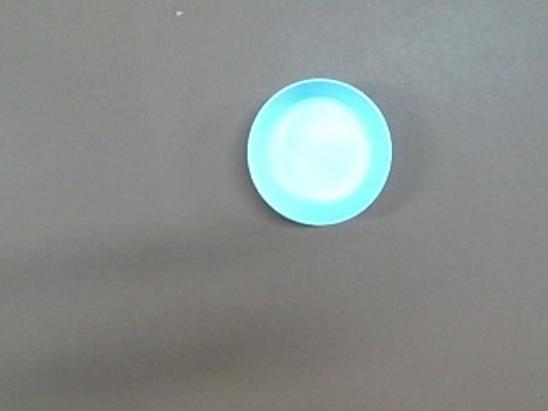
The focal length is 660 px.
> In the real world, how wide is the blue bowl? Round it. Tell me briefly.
I'd put it at 0.13 m.
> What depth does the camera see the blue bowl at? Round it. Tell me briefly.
Estimated at 0.58 m.
